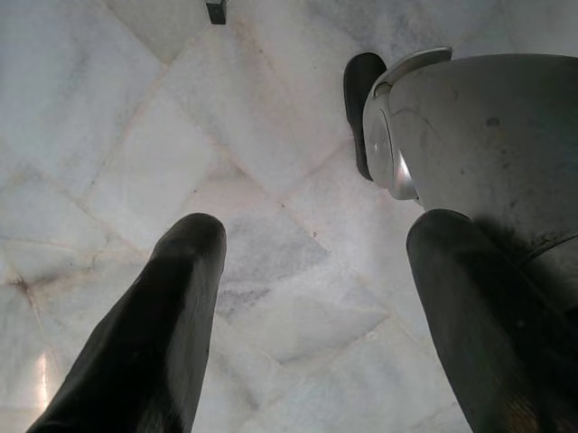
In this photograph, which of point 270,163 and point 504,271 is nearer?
point 504,271

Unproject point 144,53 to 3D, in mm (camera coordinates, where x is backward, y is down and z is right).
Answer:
(-534, -241, -215)

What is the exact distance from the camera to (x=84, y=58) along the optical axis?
53.9cm

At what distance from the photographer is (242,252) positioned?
0.64m

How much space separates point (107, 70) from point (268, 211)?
12.88 inches

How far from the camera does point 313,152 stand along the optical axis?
22.81 inches

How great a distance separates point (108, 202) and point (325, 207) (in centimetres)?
37.0

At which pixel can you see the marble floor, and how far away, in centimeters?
[136,117], 56.7 centimeters

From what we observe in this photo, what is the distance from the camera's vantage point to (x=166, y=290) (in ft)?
0.22

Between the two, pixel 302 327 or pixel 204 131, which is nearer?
pixel 204 131

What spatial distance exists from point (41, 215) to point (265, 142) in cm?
41.6

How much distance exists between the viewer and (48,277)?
0.67 meters

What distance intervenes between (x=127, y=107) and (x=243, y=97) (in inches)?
7.17

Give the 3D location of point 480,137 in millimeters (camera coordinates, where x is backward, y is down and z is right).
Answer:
(-103, -22, 54)

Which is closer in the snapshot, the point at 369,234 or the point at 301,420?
the point at 369,234

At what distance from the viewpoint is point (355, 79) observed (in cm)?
52.0

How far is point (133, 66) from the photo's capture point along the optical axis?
541mm

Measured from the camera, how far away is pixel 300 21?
0.51 meters
